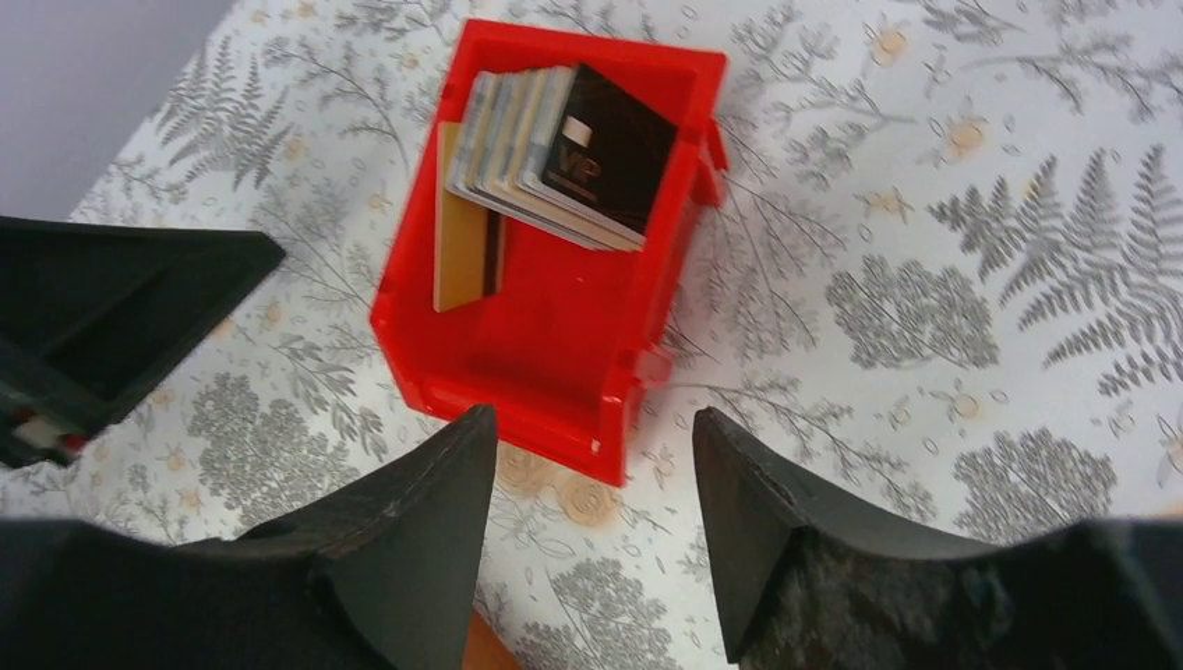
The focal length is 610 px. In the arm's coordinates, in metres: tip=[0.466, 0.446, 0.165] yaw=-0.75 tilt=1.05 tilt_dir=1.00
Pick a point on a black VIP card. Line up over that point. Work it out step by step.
Black VIP card: at (614, 136)
Spot straight below the gripper: (689, 422)
Gap right in the picture ≈ -0.020 m
Gap up in the picture ≈ 0.121 m
Picture right, in the arm's axes = (cos(yaw), sin(yaw)) = (cos(-0.75), sin(-0.75)) = (0.732, -0.682)
Picture up, in the arm's axes = (-sin(yaw), cos(yaw)) = (0.682, 0.732)
Move = gap right * picture right + gap up * picture up = -0.020 * (0.732, -0.682) + 0.121 * (0.682, 0.732) = (0.068, 0.102) m
Goal = tip + move = (0.466, 0.446) + (0.068, 0.102) = (0.534, 0.548) m
Distance to move = sqrt(0.068^2 + 0.102^2) = 0.123 m
Lined up before the move (within 0.02 m)? 0.123 >= 0.02, so no
